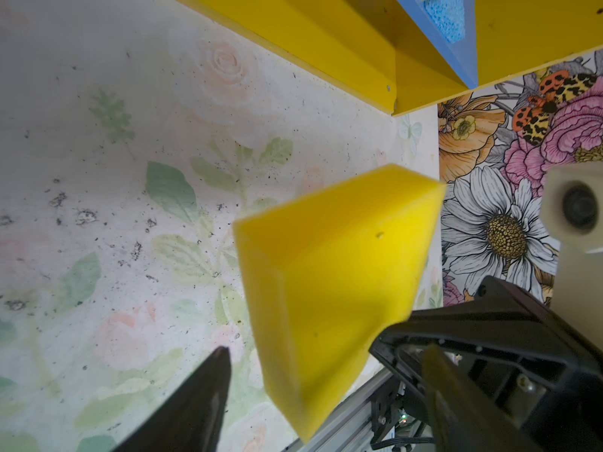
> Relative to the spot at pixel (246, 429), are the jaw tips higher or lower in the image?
higher
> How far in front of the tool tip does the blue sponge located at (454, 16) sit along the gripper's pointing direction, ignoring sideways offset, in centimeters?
25.7
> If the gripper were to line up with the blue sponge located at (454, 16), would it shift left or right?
right
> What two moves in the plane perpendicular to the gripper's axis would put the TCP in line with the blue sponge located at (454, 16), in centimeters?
13.4 to the right, then 14.4 up
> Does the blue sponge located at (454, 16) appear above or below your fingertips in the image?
above
